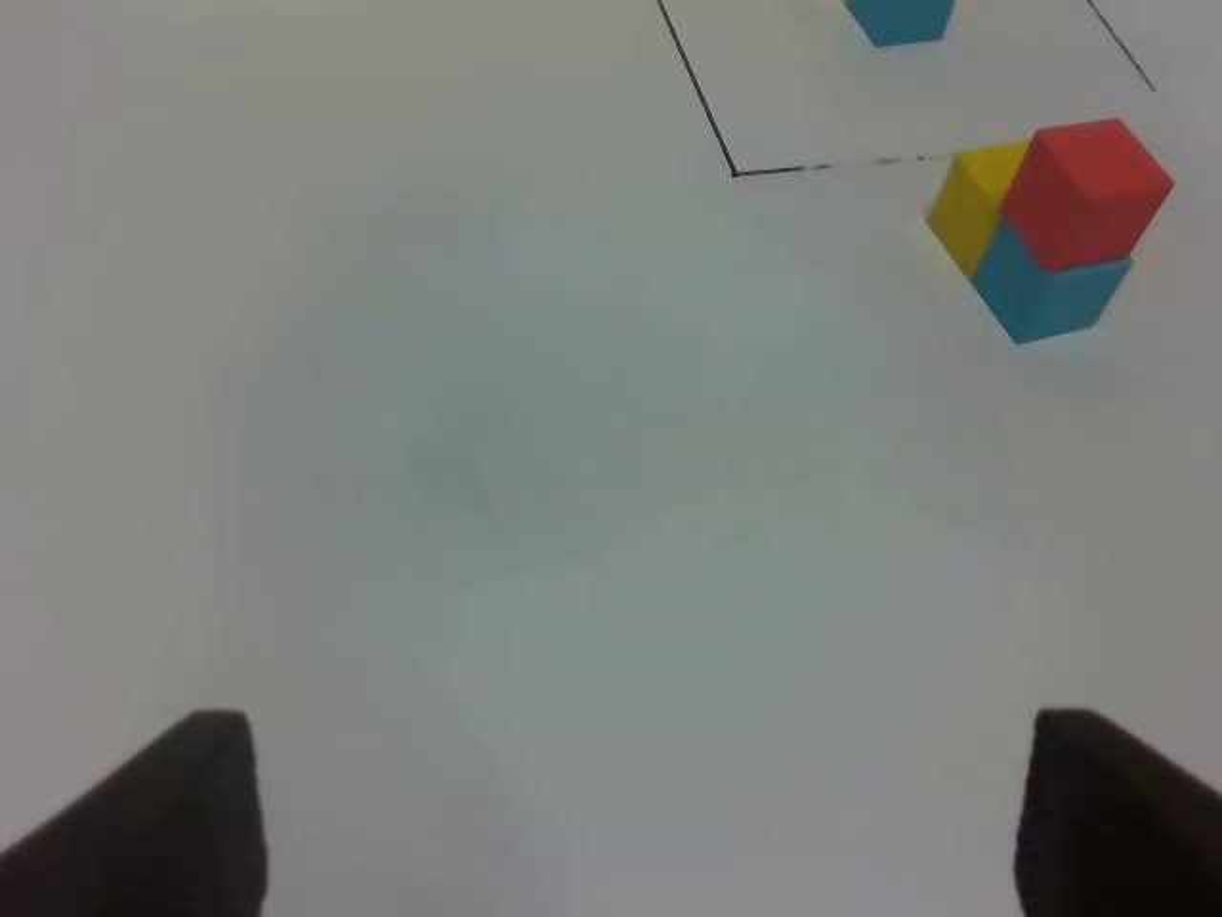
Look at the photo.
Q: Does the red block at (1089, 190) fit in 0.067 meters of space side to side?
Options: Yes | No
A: Yes
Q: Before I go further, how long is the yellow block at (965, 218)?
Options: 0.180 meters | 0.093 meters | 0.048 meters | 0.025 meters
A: 0.048 meters
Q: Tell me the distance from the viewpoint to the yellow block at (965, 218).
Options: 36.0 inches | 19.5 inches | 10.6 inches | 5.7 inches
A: 19.5 inches
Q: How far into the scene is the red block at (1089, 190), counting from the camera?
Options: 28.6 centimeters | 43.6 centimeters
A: 43.6 centimeters
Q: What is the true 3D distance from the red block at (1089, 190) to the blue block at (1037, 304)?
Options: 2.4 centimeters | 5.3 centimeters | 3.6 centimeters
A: 5.3 centimeters
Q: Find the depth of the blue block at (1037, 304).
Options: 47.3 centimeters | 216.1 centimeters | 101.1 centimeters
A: 47.3 centimeters
